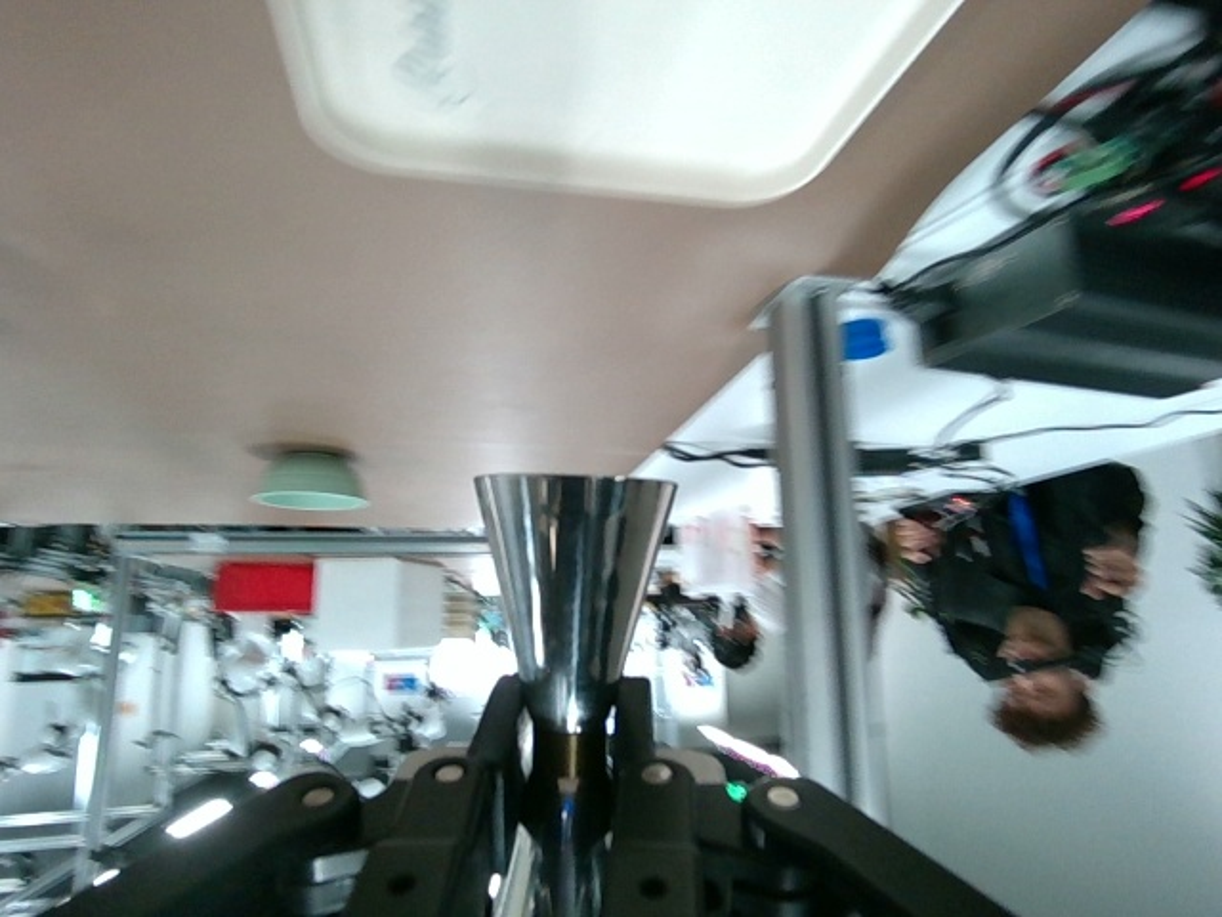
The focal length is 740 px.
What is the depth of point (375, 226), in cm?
40.0
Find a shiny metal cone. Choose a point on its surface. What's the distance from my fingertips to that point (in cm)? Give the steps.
Where the fingertips would meet: at (570, 746), depth ≈ 16.4 cm
Shiny metal cone: at (575, 543), depth ≈ 13.1 cm
Ahead = object depth - fingertip depth = 13.1 - 16.4 = -3.3 cm
Right of the fingertips ≈ 0.3 cm
Down from the fingertips ≈ -4.9 cm
Straight-line distance = sqrt(ahead^2 + right^2 + down^2) = sqrt((-3.3)^2 + 0.3^2 + (-4.9)^2) = 5.9 cm
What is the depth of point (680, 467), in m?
1.057
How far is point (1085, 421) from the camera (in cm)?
84.8
